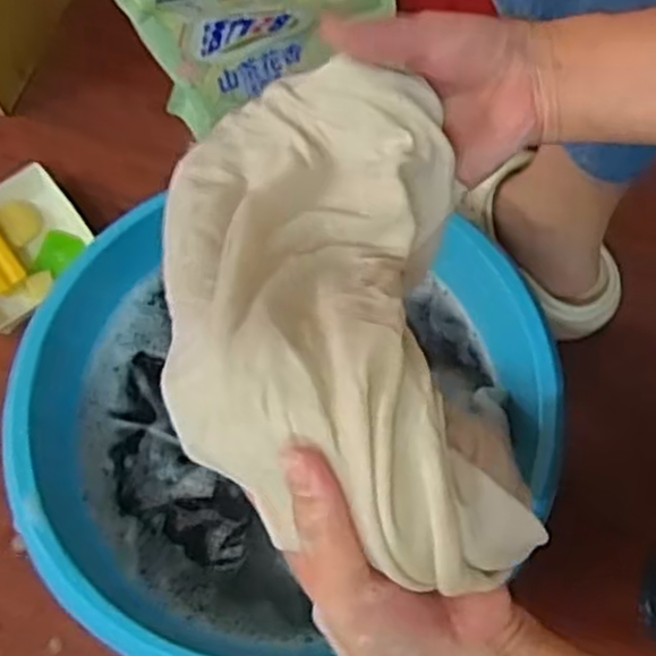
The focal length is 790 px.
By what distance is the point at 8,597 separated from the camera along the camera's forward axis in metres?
0.635

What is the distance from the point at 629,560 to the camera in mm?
690

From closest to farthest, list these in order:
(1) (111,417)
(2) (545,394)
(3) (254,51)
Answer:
(2) (545,394) < (1) (111,417) < (3) (254,51)

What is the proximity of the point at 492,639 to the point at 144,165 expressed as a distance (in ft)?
1.947

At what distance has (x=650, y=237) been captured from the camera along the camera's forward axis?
73.5cm

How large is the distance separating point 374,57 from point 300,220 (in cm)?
8.1

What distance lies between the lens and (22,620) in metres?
0.628

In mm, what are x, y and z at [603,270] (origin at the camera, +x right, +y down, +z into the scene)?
(232, -49, 670)

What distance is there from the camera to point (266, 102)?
0.381 meters

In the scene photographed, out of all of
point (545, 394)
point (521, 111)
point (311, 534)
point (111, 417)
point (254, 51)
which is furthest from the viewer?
point (254, 51)

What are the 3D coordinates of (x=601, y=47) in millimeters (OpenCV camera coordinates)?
(124, -127, 360)

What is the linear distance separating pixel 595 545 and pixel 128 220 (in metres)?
0.482

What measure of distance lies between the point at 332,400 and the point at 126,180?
56.1 centimetres

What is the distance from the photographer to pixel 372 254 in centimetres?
34.3

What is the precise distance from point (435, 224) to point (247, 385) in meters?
0.142

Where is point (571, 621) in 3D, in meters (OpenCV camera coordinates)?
(0.203, 0.245, 0.667)

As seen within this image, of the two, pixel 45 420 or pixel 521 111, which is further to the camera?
pixel 45 420

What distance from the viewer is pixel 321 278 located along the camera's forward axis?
32.0cm

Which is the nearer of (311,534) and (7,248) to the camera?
(311,534)

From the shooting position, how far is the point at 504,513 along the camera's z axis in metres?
0.289

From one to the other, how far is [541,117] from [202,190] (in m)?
0.164

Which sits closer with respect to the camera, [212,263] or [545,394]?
[212,263]

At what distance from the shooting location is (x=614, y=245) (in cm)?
74.3
